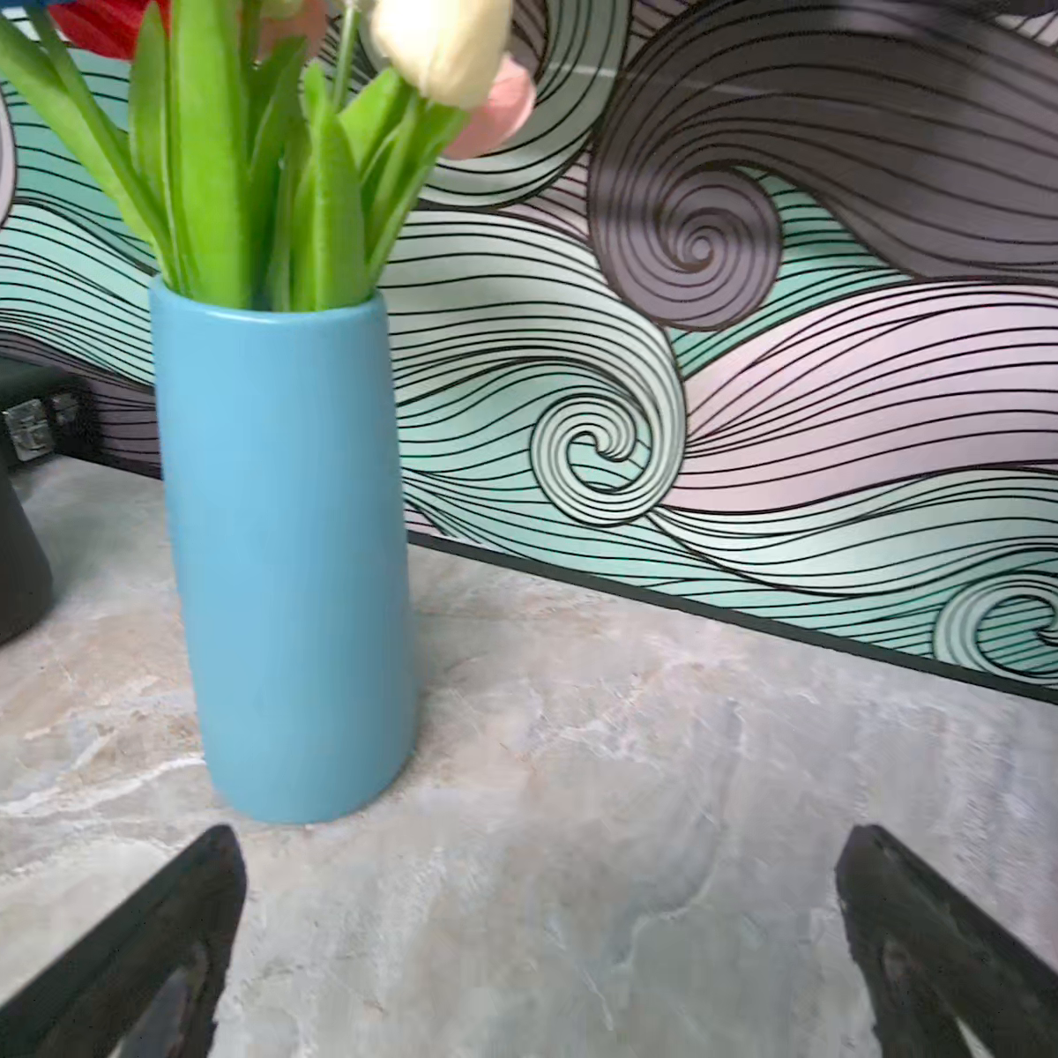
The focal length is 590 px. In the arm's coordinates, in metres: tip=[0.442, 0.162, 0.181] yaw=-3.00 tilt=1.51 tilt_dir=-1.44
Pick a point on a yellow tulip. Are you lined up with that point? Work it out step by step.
Yellow tulip: pixel (442, 41)
Going straight down, the gripper lands: below the picture
Error right in the picture ≈ -0.039 m
Error up in the picture ≈ 0.132 m
Picture right, in the arm's axes = (cos(yaw), sin(yaw)) = (cos(-3.00), sin(-3.00)) = (-0.990, -0.141)
Picture up, in the arm's axes = (-sin(yaw), cos(yaw)) = (0.141, -0.990)
Move = error right × picture right + error up × picture up = -0.039 × (-0.990, -0.141) + 0.132 × (0.141, -0.990) = (0.057, -0.125) m
New position = tip + move = (0.442, 0.162) + (0.057, -0.125) = (0.499, 0.037) m
Distance to move = √(0.057² + (-0.125)²) = 0.137 m
Lined up (within 0.02 m)? 0.137 ≥ 0.02, so no
